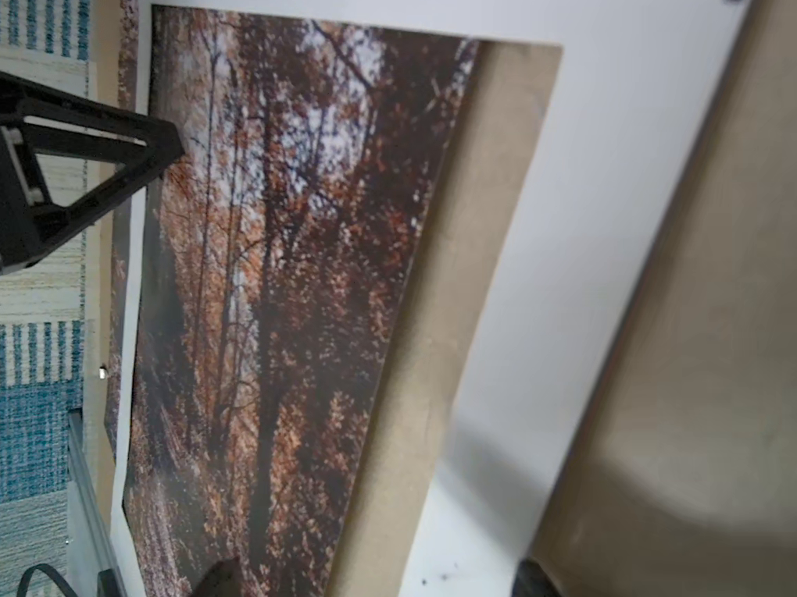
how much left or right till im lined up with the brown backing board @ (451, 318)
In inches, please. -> Right by 0.7 in.
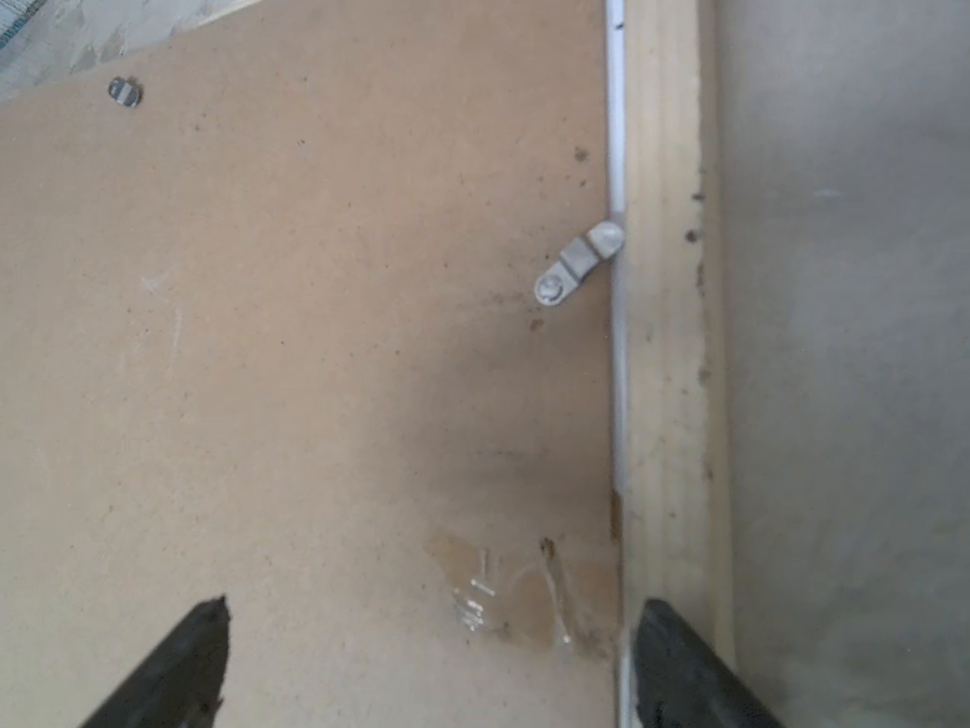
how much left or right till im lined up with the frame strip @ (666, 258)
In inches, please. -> Right by 2.0 in.
